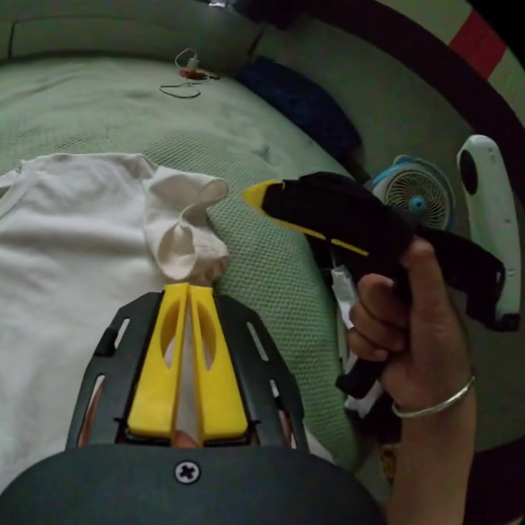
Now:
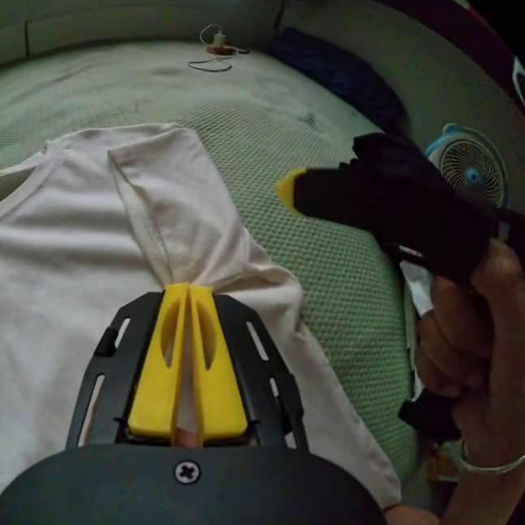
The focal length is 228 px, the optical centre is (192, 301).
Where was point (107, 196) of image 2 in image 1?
[79, 219]
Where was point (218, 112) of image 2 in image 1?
[181, 144]
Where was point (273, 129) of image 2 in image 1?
[229, 162]
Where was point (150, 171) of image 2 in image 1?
[118, 200]
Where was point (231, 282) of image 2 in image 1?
hidden
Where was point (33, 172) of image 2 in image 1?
[8, 190]
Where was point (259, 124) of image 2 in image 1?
[217, 156]
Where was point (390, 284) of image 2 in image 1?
[326, 301]
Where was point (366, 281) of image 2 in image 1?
[304, 299]
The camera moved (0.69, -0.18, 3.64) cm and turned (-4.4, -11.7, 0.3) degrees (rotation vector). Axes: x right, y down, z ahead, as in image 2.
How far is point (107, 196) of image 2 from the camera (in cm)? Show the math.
In image 1: (79, 219)
Lens distortion: too large to triangulate
Depth by eye: about 22.3 cm
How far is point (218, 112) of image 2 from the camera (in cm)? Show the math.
In image 1: (181, 144)
Lens distortion: too large to triangulate
Depth by eye: about 33.3 cm
